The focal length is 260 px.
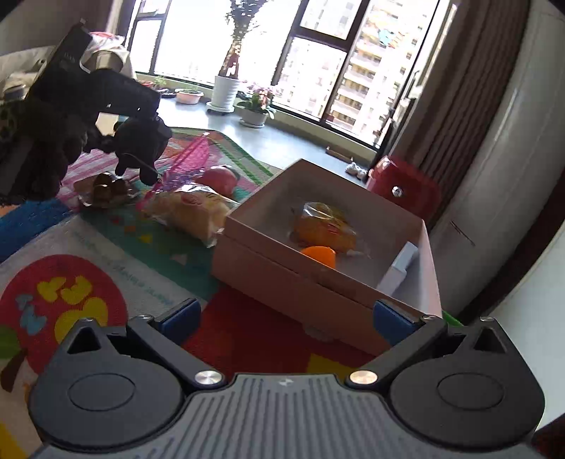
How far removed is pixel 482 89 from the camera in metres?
0.69

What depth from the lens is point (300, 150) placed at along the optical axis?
7.791 ft

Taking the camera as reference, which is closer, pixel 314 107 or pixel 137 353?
pixel 137 353

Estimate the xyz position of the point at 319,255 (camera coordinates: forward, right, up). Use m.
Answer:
(0.238, 0.030, -0.015)

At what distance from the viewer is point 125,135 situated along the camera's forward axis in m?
0.24

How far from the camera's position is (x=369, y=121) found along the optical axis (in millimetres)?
2552

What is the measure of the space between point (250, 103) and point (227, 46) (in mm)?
771

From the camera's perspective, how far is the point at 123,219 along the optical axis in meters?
0.25

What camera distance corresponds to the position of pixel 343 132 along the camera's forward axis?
2.67 metres

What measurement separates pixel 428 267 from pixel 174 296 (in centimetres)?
24.8

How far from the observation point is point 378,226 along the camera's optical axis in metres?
0.35

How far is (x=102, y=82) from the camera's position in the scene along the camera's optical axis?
0.546ft

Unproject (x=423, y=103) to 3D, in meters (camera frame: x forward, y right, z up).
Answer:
(0.840, 0.541, 0.534)

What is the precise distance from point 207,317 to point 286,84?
9.918 feet

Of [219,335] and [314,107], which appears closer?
[219,335]

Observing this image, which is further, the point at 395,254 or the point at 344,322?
the point at 395,254

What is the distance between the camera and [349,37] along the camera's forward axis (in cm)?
210.7

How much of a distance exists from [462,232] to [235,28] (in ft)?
9.15

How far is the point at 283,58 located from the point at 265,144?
1190mm

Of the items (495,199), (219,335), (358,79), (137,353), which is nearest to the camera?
(137,353)

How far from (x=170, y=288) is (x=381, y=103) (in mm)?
2865

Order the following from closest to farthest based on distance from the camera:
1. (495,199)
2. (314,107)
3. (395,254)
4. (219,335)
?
(219,335) < (395,254) < (495,199) < (314,107)

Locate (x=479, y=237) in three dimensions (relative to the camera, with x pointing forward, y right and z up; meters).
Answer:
(0.746, 0.679, 0.004)
